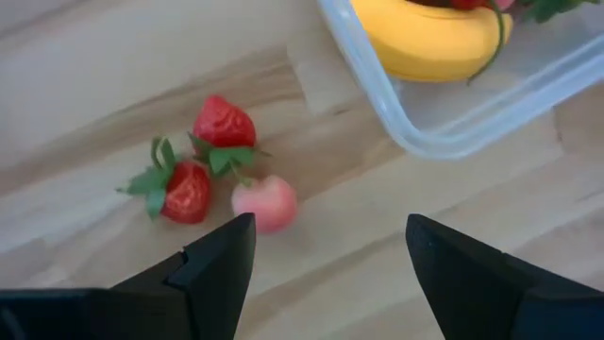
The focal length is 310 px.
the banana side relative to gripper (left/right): right
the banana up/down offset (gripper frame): 6.7 cm up
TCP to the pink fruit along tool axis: 4.6 cm
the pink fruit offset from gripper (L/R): 3.0 cm left
